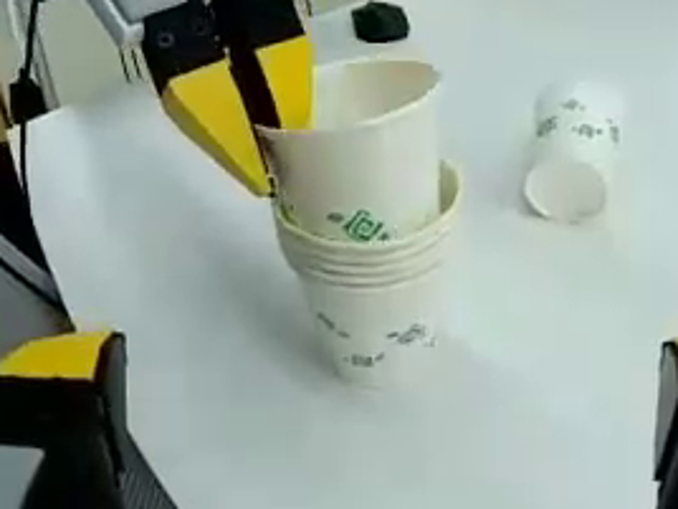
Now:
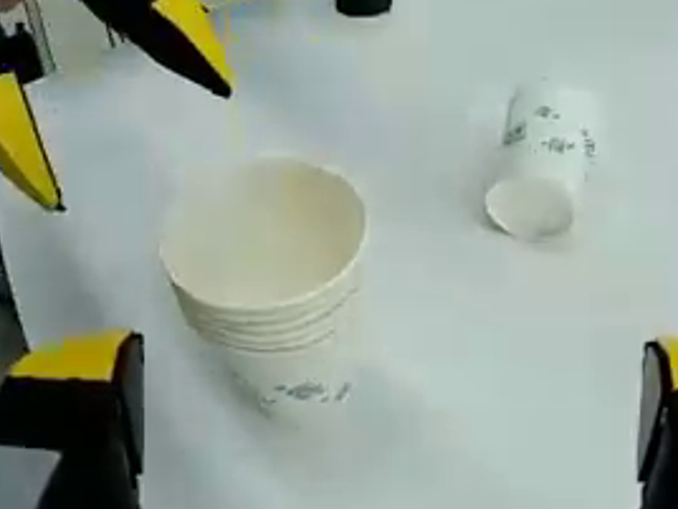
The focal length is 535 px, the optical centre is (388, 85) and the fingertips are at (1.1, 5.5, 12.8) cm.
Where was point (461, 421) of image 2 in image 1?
[523, 380]
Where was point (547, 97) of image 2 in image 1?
[573, 91]
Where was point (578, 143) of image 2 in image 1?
[605, 129]
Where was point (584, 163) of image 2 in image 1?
[612, 149]
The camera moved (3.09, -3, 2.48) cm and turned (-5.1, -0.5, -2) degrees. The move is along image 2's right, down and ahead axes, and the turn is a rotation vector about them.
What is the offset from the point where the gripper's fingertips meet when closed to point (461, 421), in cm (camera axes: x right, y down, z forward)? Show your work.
Same point in image 1: (523, 380)
Lens distortion: too large to triangulate
Depth by eye: about 20.9 cm
Right of the camera: about 3.3 cm
Down from the camera: about 15.4 cm
From the fingertips = (right, down, depth) - fingertips = (3.3, 15.4, 20.9) - (1.1, 5.5, 12.8) = (2.2, 9.9, 8.1) cm
Between the fingers? no
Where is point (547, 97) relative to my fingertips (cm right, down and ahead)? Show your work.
Same point in image 1: (573, 91)
Lens distortion: small
Without the rotation = (573, 91) rotated by (5.1, 0.5, 2) degrees = (579, 50)
Disparity in y = 50 - 97 = -47 px
Pixels from centre = 50 - 85 = -35 px
Depth = (focal length * move down - pixels from centre * move ahead) / disparity = (535 * (-3) - (-35) * 2.48) / (-47) = (-1605 - (-86.8)) / (-47) = -1518.2 / (-47) = 32.3 cm
Right of the camera: about 9.9 cm
Down from the camera: about 0.7 cm
From the fingertips = (right, down, depth) - fingertips = (9.9, 0.7, 32.3) - (1.1, 5.5, 12.8) = (8.8, -4.8, 19.5) cm
Between the fingers? no
